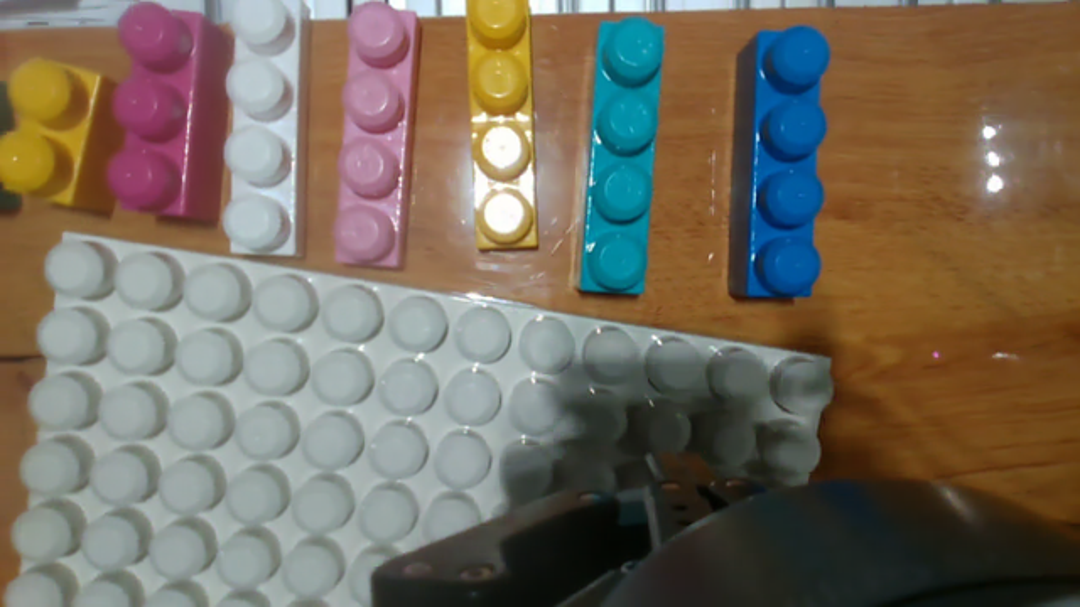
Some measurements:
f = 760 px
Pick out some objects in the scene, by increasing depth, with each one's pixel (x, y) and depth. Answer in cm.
blue toy block: [630, 51]; 34.1 cm
light pink toy block: [172, 108]; 34.5 cm
blue toy block: [777, 198]; 34.8 cm
yellow toy block: [64, 137]; 35.4 cm
white toy block: [265, 154]; 35.7 cm
light pink toy block: [375, 161]; 35.9 cm
yellow toy block: [498, 31]; 35.9 cm
white building block baseplate: [230, 432]; 37.5 cm
blue toy block: [9, 201]; 38.1 cm

